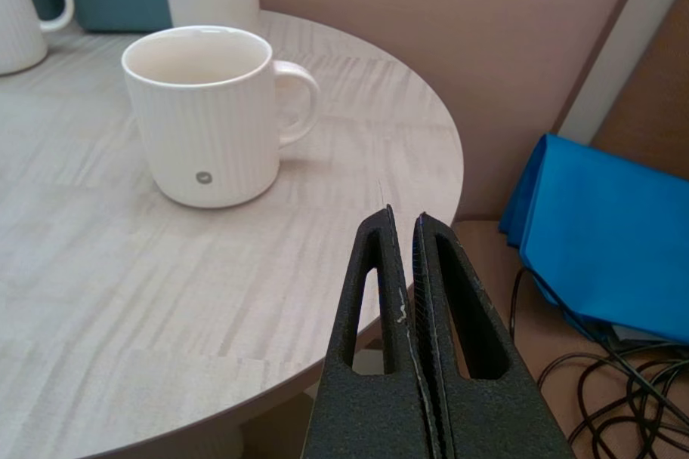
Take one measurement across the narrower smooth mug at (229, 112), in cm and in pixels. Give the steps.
True size: about 11.5 cm
Edges: (206, 26), (253, 197)
Size in the image = sqrt((253 - 206)^2 + (197 - 26)^2) = 177 px
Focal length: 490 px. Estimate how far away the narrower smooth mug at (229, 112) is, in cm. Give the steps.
Depth = focal length * true size / size in the image = 490 * 11.5 / 177 = 31.8 cm
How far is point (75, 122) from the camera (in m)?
0.39
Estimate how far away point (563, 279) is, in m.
0.61
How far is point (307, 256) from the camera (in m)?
0.31
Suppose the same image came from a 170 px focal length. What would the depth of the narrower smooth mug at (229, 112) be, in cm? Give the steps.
Depth = focal length * true size / size in the image = 170 * 11.5 / 177 = 11.0 cm
